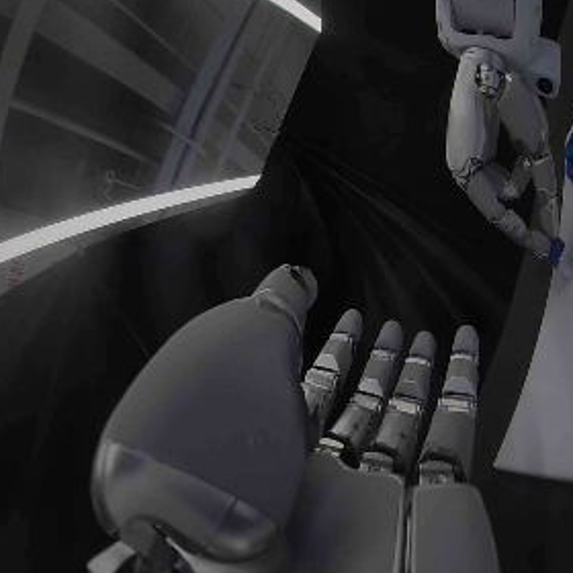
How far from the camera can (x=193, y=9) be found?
1971 millimetres

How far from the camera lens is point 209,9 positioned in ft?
6.879

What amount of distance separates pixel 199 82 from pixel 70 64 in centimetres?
130.5

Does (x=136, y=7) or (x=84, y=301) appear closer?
(x=84, y=301)

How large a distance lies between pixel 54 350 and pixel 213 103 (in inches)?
102.01

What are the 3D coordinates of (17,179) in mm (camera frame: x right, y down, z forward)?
(-2045, -667, 1459)

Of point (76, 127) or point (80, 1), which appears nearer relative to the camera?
point (80, 1)

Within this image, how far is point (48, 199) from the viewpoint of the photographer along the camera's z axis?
5.926ft

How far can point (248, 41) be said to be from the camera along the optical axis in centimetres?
247.3

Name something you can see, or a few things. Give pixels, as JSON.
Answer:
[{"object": "small blue peg", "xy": [553, 250]}]

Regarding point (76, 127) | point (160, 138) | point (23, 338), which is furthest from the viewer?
point (160, 138)

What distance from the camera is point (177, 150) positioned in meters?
2.520

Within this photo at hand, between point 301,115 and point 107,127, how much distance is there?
1686 mm

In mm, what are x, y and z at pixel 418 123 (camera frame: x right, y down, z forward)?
(624, -598, 1153)

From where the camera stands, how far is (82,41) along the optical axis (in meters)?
1.327

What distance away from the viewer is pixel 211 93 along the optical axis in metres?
2.558

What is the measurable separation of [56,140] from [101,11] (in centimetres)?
87.4

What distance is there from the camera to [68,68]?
4.451 ft
